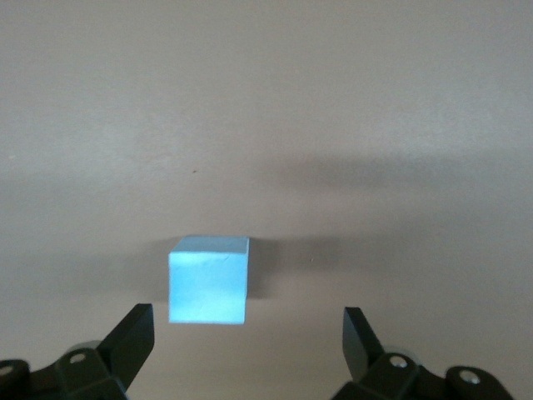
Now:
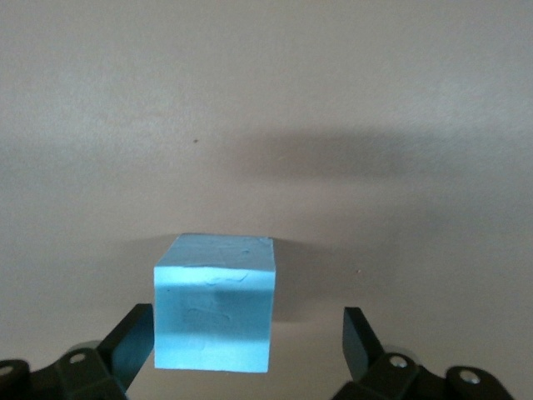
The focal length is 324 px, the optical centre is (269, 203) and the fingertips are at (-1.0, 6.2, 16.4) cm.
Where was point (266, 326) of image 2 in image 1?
[242, 290]
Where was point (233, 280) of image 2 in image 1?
[221, 260]
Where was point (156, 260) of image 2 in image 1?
[168, 252]
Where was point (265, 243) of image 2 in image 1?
[243, 240]
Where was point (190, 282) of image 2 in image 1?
[193, 262]
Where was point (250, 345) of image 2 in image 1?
[232, 304]
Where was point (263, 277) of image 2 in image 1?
[239, 257]
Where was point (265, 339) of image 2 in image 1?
[241, 299]
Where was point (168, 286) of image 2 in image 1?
[178, 265]
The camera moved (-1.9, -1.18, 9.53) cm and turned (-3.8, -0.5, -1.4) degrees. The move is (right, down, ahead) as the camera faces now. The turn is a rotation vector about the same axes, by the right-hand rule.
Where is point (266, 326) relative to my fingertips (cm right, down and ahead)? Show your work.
Match in image 1: (242, 290)
Lens distortion: small
With the camera's turn undone = (242, 290) rotated by (3.8, 0.5, 1.4) degrees = (243, 267)
Disparity in y = 267 - 326 = -59 px
Pixels from centre = 267 - 203 = 64 px
Depth = (focal length * move down - pixels from centre * move ahead) / disparity = (324 * (-1.18) - 64 * 9.53) / (-59) = (-382.32 - 609.92) / (-59) = -992.24 / (-59) = 16.8 cm
Right of the camera = (x - centre x) * depth / focal length = (266 - 269) * 16.8 / 324 = -0.2 cm
Down from the camera = (y - centre y) * depth / focal length = (326 - 203) * 16.8 / 324 = 6.4 cm
From the fingertips = (right, down, depth) - fingertips = (-0.2, 6.4, 16.8) - (-1.0, 6.2, 16.4) = (0.8, 0.2, 0.4) cm
Between the fingers? yes
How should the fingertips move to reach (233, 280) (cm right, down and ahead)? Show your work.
Match in image 1: (221, 260)
Lens distortion: small
With the camera's turn undone = (221, 260) rotated by (3.8, 0.5, 1.4) degrees = (223, 237)
Disparity in y = 237 - 280 = -43 px
Pixels from centre = 237 - 203 = 34 px
Depth = (focal length * move down - pixels from centre * move ahead) / disparity = (324 * (-1.18) - 34 * 9.53) / (-43) = (-382.32 - 324.02) / (-43) = -706.34 / (-43) = 16.4 cm
Right of the camera = (x - centre x) * depth / focal length = (233 - 269) * 16.4 / 324 = -1.8 cm
Down from the camera = (y - centre y) * depth / focal length = (280 - 203) * 16.4 / 324 = 3.9 cm
From the fingertips = (right, down, depth) - fingertips = (-1.8, 3.9, 16.4) - (-1.0, 6.2, 16.4) = (-0.8, -2.3, 0.0) cm
Between the fingers? no
